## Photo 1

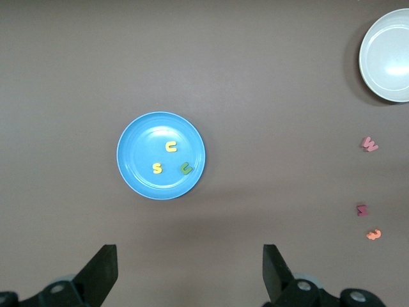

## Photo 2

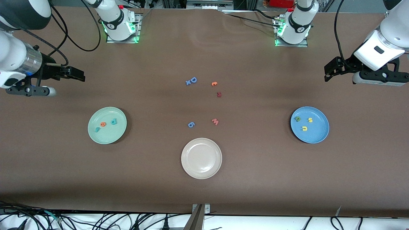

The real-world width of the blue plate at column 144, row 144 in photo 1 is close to 19.8 cm.
